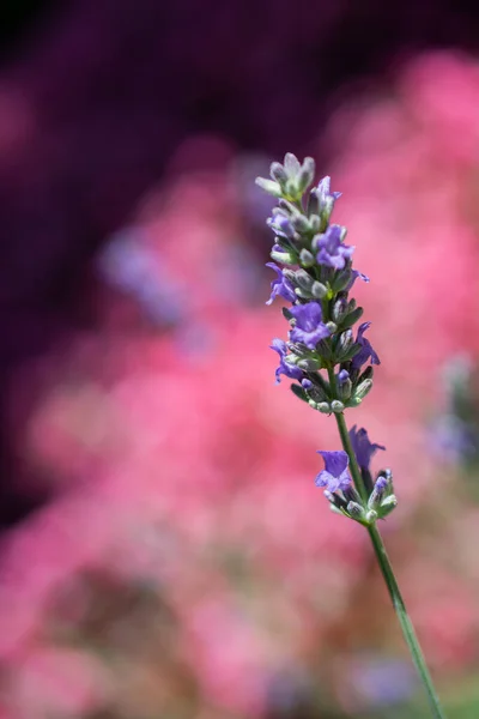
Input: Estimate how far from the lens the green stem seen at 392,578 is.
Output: About 8.1 inches.
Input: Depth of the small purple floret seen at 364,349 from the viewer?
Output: About 8.6 inches.
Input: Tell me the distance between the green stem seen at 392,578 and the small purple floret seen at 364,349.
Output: About 1.6 inches.
